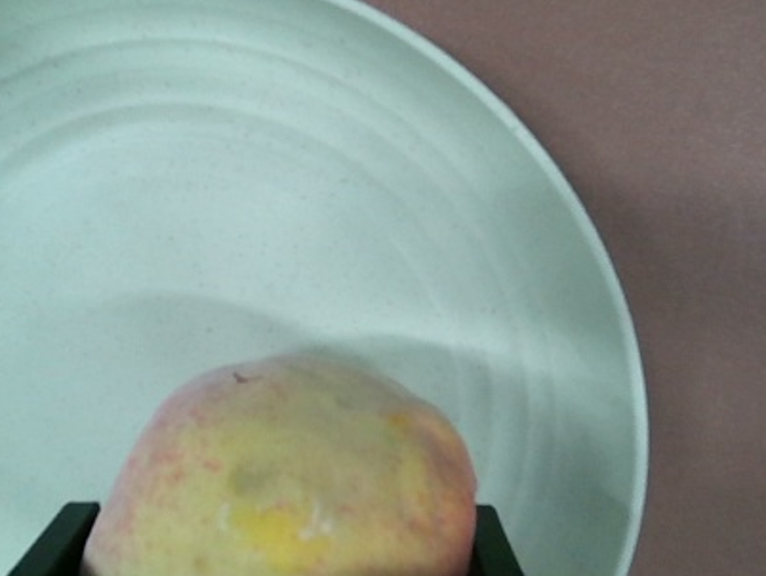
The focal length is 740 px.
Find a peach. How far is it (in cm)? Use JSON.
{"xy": [279, 548], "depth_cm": 12.2}
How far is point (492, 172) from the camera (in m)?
0.165
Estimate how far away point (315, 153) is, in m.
0.181
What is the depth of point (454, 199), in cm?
17.4
